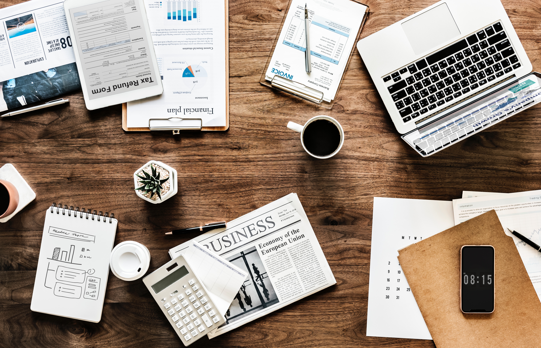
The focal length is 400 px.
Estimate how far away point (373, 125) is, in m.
0.831
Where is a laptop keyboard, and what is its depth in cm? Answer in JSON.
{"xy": [452, 73], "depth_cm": 78.8}
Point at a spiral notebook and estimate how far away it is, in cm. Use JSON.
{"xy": [73, 262], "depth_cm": 84.0}
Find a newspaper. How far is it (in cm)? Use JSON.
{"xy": [268, 260], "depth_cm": 84.3}
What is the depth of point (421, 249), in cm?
83.2
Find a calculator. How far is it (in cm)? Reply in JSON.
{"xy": [184, 300], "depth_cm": 81.8}
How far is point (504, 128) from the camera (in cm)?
83.1
